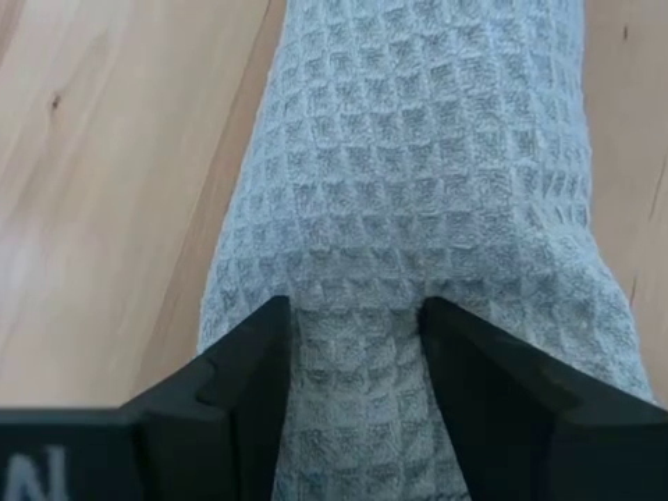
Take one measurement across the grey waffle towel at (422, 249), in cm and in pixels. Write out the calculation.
Real span ≈ 9.4 cm
Edges: (217, 249), (596, 249)
Span in the image = 596 - 217 = 379 px
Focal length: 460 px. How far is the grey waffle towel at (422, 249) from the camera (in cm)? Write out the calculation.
Depth = focal length · real span / span in the image = 460 · 9.4 / 379 = 11.4 cm
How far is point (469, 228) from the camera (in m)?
0.104
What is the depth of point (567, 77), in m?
0.117
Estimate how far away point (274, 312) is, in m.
0.097
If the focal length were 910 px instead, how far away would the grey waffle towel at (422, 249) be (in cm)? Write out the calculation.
Depth = focal length · real span / span in the image = 910 · 9.4 / 379 = 22.6 cm
